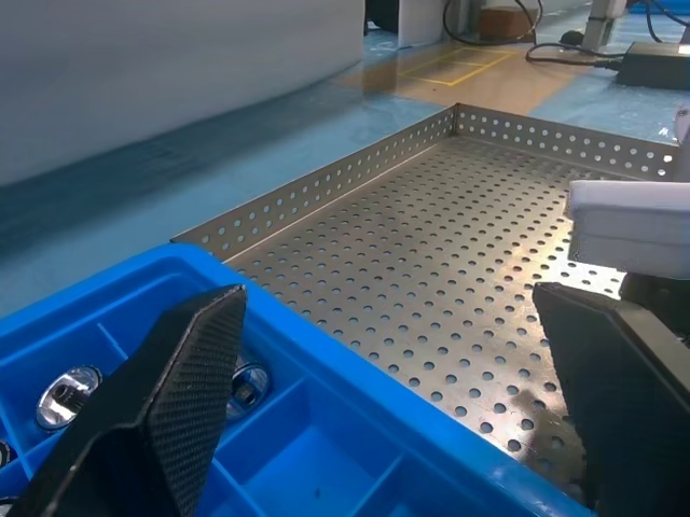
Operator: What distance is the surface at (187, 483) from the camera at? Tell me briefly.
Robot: I'd say 6.7 centimeters.
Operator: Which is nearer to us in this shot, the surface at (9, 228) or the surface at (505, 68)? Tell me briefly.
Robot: Looks like the surface at (9, 228).
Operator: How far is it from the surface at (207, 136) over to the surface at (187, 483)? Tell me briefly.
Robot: 55.4 centimeters or so.
